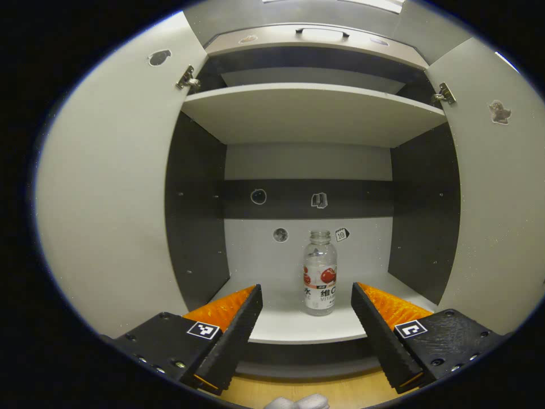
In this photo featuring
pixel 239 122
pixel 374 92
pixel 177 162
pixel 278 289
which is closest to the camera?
pixel 374 92

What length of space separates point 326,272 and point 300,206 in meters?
0.227

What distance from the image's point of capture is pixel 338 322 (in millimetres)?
257

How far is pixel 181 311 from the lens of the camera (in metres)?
0.217

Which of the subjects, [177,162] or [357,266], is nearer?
[177,162]

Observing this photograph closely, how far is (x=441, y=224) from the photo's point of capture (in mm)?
230

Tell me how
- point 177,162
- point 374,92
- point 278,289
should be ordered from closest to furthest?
point 374,92, point 177,162, point 278,289

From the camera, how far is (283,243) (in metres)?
0.475

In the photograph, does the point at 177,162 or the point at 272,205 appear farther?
the point at 272,205

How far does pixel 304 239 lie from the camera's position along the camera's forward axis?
469 mm

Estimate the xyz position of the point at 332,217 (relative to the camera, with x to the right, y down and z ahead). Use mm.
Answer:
(159, 39, 459)

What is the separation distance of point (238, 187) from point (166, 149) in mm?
278

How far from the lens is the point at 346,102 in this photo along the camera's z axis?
0.230m

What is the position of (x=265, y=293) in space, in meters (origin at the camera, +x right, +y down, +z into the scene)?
(-0.028, 0.257, 0.416)

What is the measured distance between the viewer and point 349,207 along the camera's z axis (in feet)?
1.486

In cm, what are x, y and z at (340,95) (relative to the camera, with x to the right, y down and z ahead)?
(9.2, -18.8, 21.3)

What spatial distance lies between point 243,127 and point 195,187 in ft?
0.562

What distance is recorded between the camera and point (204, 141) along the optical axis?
34.9 cm

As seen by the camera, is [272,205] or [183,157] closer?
[183,157]

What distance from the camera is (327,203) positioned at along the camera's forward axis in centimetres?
45.9

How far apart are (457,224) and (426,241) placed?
11.0cm

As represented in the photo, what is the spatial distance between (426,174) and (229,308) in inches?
16.83

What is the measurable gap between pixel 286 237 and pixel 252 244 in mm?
98
